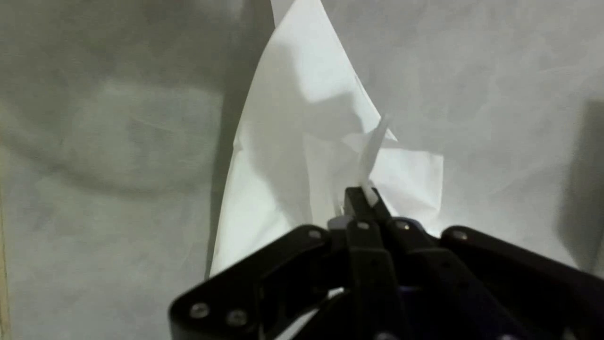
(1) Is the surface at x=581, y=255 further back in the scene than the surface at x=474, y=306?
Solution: Yes.
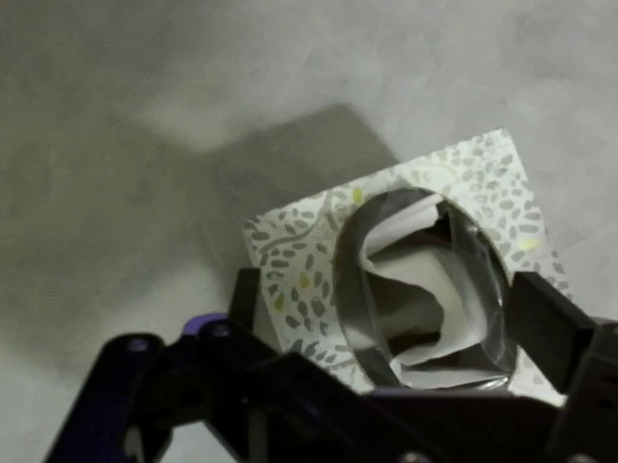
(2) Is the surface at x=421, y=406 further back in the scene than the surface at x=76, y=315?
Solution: No.
